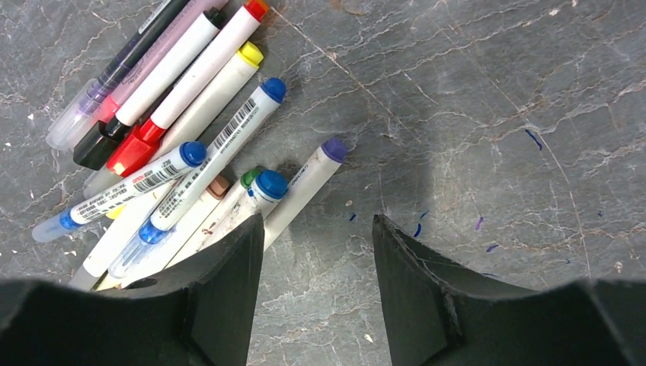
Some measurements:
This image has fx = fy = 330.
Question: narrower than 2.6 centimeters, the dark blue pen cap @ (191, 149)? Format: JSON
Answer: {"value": true}

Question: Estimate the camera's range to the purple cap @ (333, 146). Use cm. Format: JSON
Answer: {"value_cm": 15.2}

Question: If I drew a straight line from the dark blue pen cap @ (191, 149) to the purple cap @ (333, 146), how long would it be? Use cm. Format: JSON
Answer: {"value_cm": 6.2}

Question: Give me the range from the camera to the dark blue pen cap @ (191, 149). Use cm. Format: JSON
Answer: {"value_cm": 14.2}

